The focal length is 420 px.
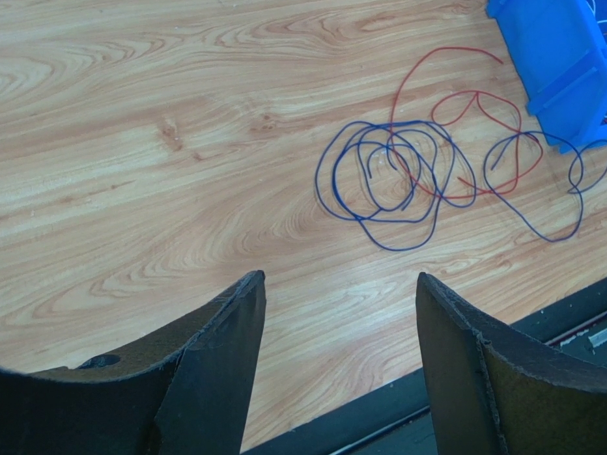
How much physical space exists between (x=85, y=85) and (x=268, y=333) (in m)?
0.282

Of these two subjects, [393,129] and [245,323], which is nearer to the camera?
[245,323]

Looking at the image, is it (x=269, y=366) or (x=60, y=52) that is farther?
(x=60, y=52)

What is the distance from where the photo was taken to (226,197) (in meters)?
0.401

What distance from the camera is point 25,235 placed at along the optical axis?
1.209 ft

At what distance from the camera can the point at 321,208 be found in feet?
1.351

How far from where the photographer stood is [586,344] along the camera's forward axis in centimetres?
41.6

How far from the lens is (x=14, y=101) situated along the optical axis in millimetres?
394

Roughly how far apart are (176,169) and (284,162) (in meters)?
0.100

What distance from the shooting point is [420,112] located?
0.455 meters

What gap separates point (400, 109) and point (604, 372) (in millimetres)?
420

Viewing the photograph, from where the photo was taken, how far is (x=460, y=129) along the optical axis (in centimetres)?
45.8

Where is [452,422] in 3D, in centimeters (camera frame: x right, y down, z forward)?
(3.5, 4.6, 9.6)

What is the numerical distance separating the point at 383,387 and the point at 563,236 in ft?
0.865

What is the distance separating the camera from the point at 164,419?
0.066 m

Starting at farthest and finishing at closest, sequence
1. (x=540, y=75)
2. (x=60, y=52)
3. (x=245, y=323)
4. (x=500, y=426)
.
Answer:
(x=540, y=75)
(x=60, y=52)
(x=245, y=323)
(x=500, y=426)

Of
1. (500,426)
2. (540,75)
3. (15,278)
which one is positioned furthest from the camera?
(540,75)

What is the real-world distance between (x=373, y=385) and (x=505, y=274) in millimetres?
181

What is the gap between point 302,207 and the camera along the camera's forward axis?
0.409 m

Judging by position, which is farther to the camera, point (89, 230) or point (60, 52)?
point (60, 52)

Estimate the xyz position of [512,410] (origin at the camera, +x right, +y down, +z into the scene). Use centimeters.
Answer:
(3.2, 2.8, 6.2)

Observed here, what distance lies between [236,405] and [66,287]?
308 millimetres

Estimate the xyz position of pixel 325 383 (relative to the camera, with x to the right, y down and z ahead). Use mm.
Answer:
(20, 139, 374)
